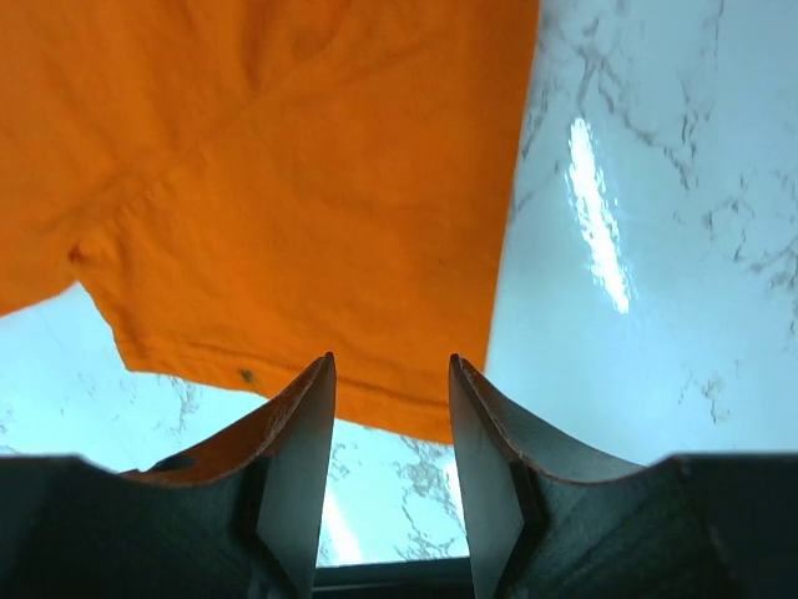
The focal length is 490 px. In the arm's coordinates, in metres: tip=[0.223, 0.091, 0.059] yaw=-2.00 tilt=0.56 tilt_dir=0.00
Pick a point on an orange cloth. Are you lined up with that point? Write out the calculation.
Orange cloth: at (269, 184)
Going straight down, the gripper lands at: (422, 310)
Error right in the image ≈ -0.060 m
Error up in the image ≈ 0.049 m
Image right, in the arm's axes = (cos(yaw), sin(yaw)) = (cos(-2.00), sin(-2.00)) = (-0.416, -0.909)
Image up, in the arm's axes = (-sin(yaw), cos(yaw)) = (0.909, -0.416)
Move = error right * image right + error up * image up = -0.060 * (-0.416, -0.909) + 0.049 * (0.909, -0.416) = (0.070, 0.034) m
New position = tip + move = (0.223, 0.091) + (0.070, 0.034) = (0.293, 0.125) m
Distance to move = sqrt(0.070^2 + 0.034^2) = 0.078 m
Lined up (within 0.02 m)? 0.078 >= 0.02, so no
